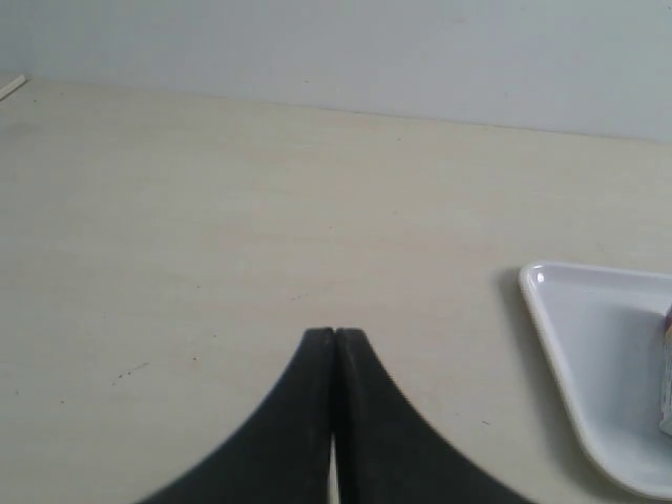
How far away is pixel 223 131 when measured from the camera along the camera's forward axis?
597mm

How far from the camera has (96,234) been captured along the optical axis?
1.385 feet

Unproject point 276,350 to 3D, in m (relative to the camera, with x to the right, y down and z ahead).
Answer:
(-0.038, 0.080, 0.342)

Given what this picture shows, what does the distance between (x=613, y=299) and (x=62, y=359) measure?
15.81 inches

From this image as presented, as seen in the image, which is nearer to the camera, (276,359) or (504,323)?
(276,359)

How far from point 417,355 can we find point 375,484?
298 mm

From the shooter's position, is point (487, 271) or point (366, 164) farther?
point (366, 164)

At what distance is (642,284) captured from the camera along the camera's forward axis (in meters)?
0.431

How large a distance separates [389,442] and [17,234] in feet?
1.404

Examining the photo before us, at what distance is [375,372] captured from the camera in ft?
0.309

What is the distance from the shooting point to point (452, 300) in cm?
39.8

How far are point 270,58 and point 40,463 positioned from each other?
505 mm

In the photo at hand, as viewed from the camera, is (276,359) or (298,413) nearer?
(298,413)

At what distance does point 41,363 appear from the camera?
0.316 m

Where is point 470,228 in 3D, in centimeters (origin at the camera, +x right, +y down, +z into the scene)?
(12.8, 0.0, 48.3)

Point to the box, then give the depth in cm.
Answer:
[666,378], 35.0 cm

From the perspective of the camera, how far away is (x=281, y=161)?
0.553 metres

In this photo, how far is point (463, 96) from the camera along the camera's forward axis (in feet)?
2.174

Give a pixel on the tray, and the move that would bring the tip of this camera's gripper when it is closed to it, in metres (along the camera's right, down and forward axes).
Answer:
[588,347], offset (0.179, 0.052, 0.252)
